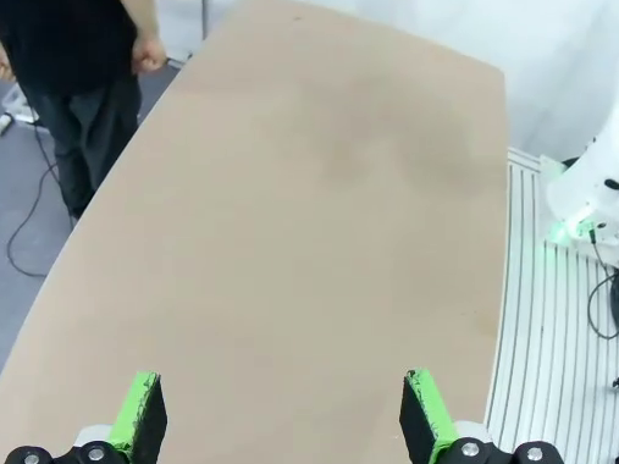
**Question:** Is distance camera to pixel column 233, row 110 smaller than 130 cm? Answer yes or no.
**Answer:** yes

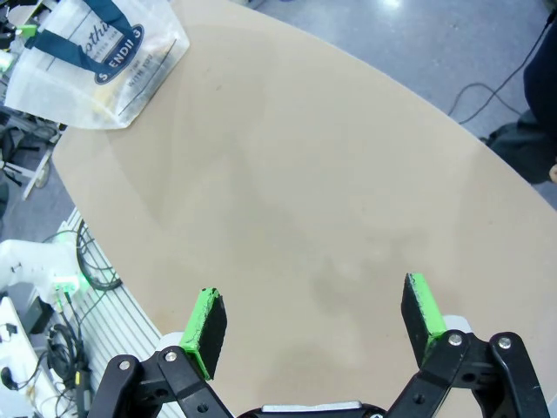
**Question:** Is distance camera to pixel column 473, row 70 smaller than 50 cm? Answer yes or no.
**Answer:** no

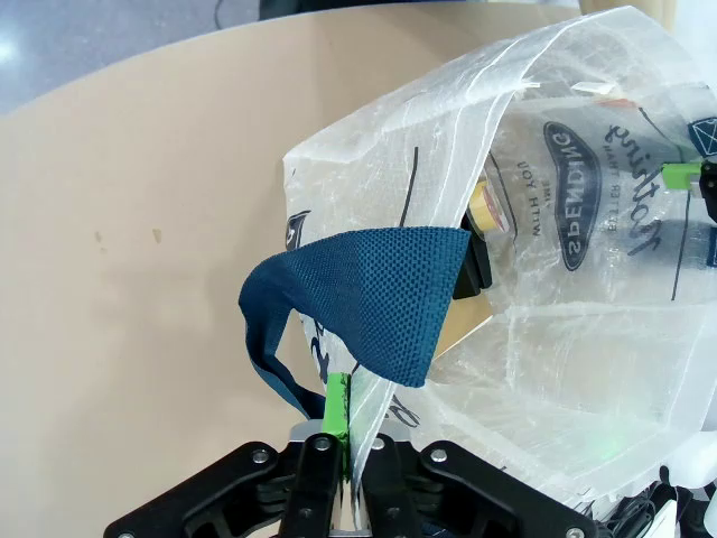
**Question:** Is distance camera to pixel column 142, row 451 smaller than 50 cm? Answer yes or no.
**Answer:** yes

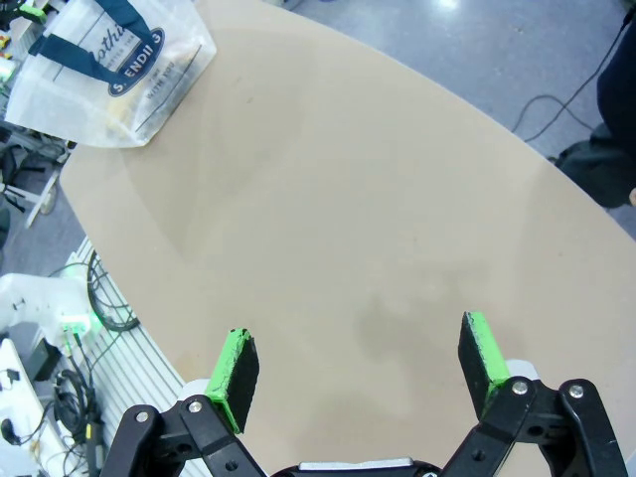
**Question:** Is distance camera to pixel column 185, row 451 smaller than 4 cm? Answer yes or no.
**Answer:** no

